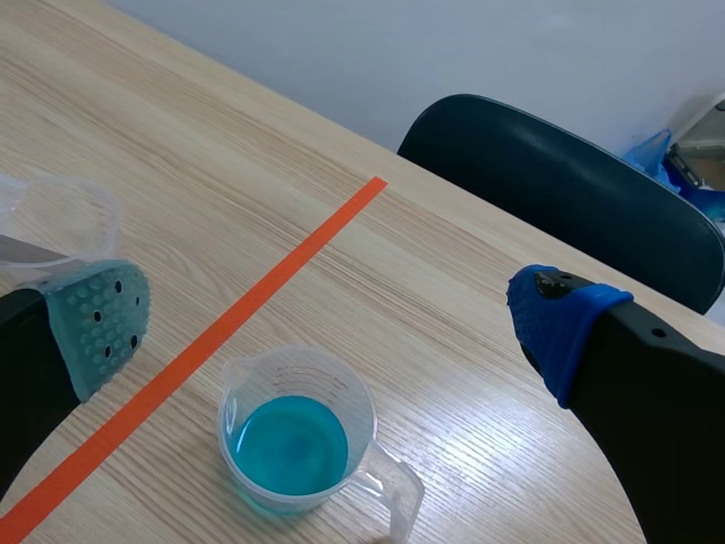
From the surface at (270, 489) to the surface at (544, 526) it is 8.1 inches.
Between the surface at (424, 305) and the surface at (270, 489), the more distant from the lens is the surface at (424, 305).
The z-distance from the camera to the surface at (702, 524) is 2.5 inches.
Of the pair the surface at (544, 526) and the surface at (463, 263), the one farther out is the surface at (463, 263).
